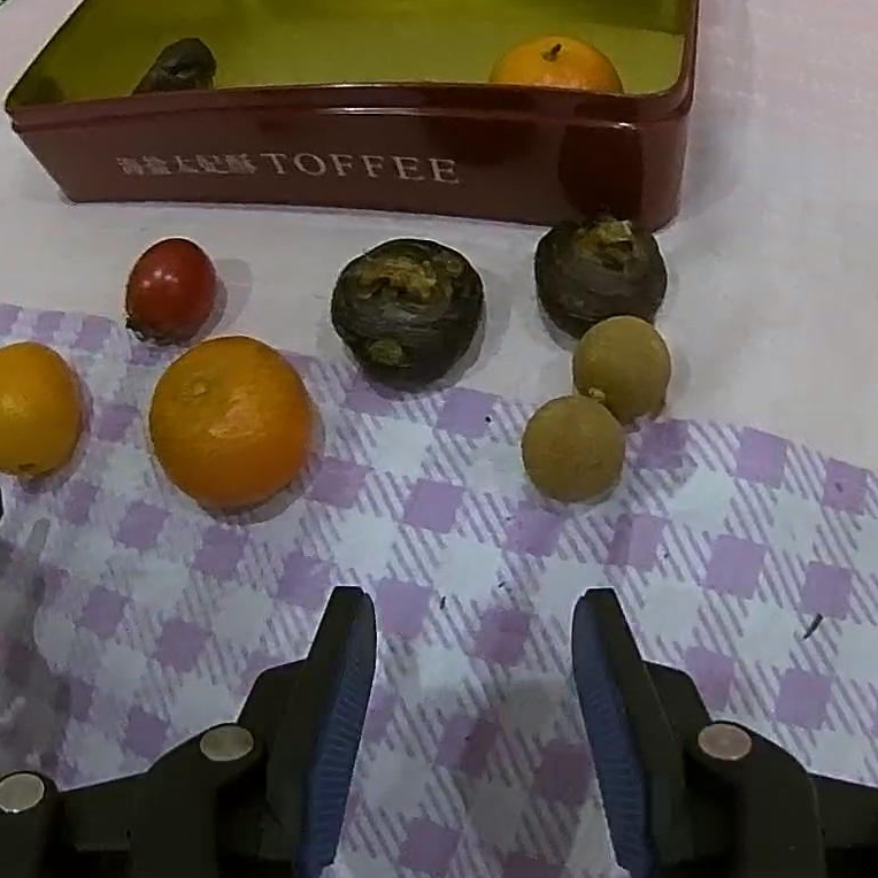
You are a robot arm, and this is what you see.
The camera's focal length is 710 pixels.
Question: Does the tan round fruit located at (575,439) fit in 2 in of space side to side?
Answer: yes

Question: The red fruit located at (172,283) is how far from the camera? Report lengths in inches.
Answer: 7.3 in

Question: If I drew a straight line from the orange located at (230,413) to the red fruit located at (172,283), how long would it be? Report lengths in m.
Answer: 0.056 m

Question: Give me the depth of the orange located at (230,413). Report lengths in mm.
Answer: 156 mm

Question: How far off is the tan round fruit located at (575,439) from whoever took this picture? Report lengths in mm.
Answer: 152 mm

